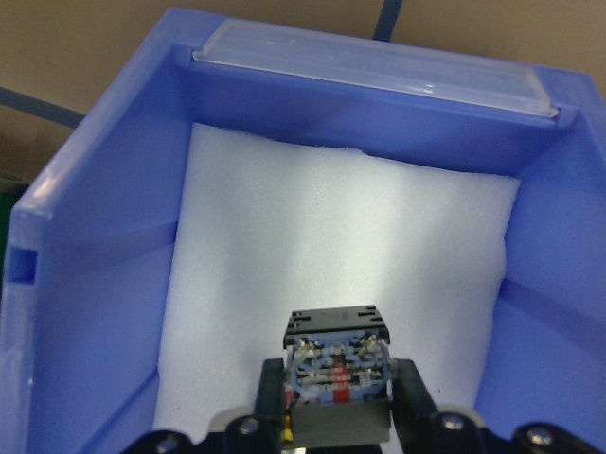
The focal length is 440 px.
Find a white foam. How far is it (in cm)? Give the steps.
Pixel: (289, 227)
Endpoints: (172, 278), (491, 327)
Size in the image = sqrt((491 - 172)^2 + (327 - 278)^2) = 323 px
Physical size: about 17.1 cm
Distance from the camera = focal length * physical size / size in the image = 440 * 17.1 / 323 = 23.3 cm
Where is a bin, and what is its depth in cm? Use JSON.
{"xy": [93, 226], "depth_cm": 15.1}
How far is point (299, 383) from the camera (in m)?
0.14
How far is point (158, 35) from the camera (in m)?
0.19
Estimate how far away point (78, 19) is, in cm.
25.9
